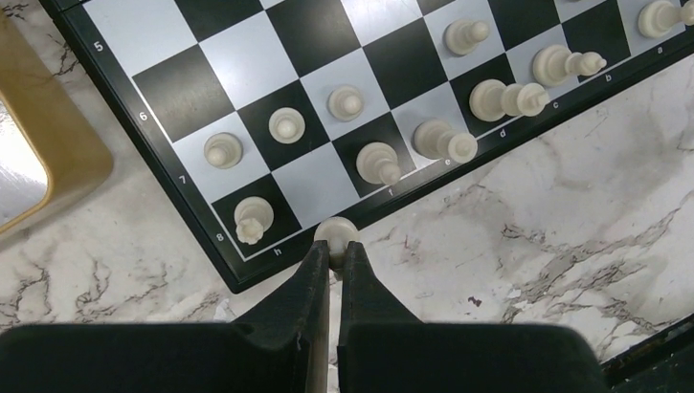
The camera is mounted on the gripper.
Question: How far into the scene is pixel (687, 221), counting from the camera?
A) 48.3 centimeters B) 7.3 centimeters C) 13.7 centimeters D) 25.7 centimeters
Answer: D

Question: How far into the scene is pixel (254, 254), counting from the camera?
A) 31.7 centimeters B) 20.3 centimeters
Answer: B

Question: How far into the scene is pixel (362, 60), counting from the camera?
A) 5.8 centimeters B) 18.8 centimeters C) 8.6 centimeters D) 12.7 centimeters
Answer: B

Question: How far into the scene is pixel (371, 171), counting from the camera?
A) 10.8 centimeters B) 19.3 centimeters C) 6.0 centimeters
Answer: B

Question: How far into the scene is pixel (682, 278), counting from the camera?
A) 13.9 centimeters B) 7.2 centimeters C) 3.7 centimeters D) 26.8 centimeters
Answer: D

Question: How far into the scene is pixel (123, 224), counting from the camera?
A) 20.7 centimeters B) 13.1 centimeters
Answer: A

